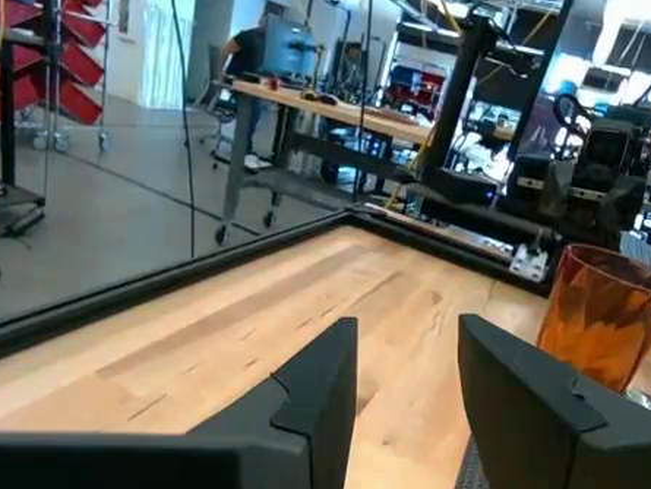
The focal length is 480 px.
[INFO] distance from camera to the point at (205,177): 4.500m
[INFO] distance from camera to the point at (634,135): 0.521m
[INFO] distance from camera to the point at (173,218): 3.466m
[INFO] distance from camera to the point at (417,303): 0.588m
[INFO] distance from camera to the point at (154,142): 5.270m
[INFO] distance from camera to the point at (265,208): 3.946m
